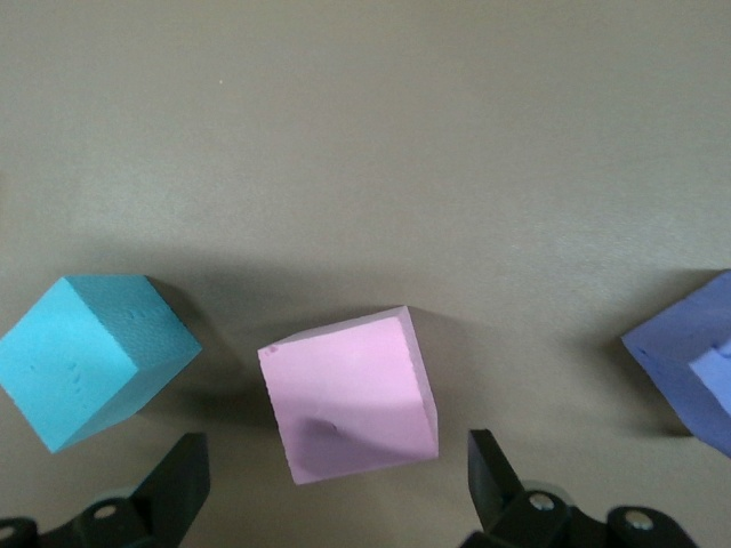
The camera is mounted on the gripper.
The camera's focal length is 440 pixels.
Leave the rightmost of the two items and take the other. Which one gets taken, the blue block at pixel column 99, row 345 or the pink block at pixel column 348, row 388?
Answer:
The blue block.
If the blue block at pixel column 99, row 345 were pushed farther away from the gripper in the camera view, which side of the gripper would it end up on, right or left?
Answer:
Left.
